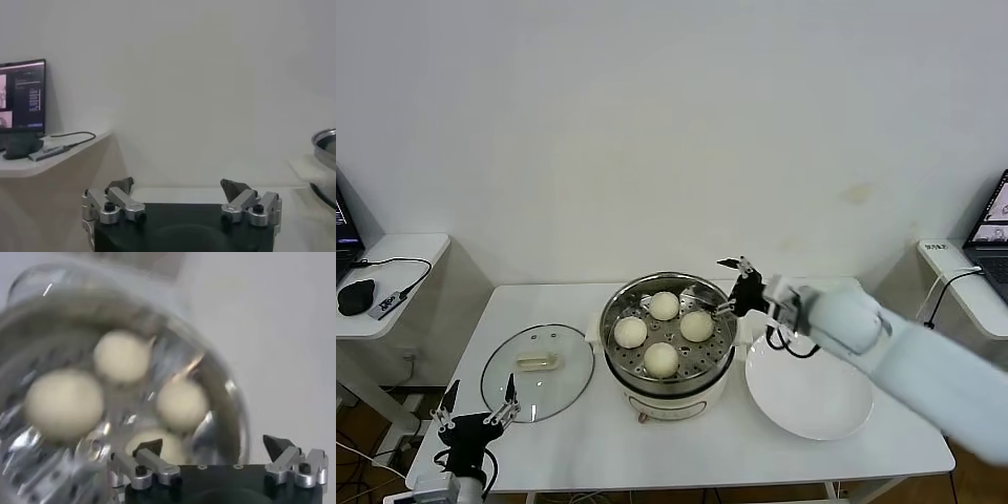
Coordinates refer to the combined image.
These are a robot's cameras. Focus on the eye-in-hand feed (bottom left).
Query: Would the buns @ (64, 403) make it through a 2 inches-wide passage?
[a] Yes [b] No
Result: [b]
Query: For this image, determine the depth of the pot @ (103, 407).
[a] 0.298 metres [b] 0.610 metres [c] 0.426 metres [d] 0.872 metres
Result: [a]
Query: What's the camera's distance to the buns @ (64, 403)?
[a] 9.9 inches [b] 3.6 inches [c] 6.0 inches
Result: [a]
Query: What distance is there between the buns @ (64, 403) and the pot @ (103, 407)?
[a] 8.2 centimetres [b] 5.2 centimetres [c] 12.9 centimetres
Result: [b]
